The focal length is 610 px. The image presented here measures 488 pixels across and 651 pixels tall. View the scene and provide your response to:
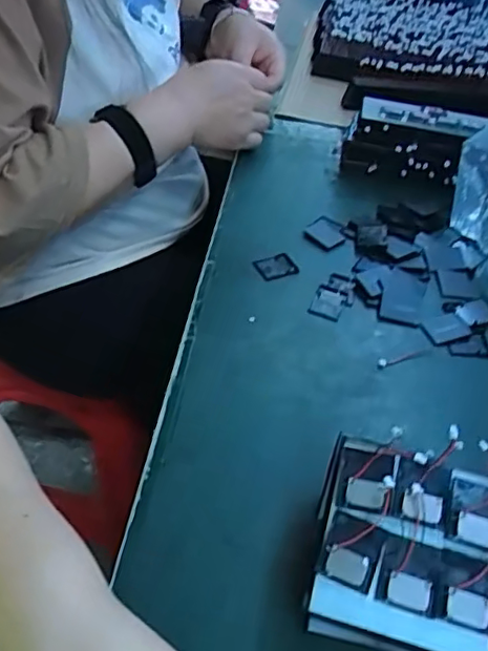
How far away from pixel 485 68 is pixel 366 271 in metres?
0.381

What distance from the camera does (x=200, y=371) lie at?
41.4 centimetres

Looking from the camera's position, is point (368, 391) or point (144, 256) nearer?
point (368, 391)

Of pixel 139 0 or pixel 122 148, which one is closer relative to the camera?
pixel 122 148

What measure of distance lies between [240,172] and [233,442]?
0.323 metres

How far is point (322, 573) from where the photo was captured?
26.9cm

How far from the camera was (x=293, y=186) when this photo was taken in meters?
0.607

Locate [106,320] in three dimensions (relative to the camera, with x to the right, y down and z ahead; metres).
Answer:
(-0.155, -0.005, 0.690)

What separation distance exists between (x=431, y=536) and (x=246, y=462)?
4.96 inches

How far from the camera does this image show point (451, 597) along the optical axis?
0.857 feet

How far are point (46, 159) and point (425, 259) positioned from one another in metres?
0.330

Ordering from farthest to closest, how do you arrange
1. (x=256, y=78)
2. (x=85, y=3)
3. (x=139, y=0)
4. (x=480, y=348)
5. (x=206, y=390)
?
(x=139, y=0), (x=256, y=78), (x=85, y=3), (x=480, y=348), (x=206, y=390)

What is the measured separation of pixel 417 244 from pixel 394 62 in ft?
0.928

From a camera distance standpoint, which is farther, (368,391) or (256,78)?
(256,78)

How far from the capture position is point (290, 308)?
46.5cm

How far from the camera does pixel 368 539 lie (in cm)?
27.5

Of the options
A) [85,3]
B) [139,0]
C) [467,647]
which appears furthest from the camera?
[139,0]

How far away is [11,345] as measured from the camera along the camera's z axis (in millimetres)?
690

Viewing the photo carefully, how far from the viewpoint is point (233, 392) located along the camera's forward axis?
404 millimetres

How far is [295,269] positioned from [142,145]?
7.22 inches

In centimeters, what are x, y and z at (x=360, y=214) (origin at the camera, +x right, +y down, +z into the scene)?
(10.5, -10.0, 55.8)

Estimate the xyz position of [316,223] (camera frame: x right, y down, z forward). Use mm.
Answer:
(64, -91, 546)

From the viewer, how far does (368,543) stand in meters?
0.274
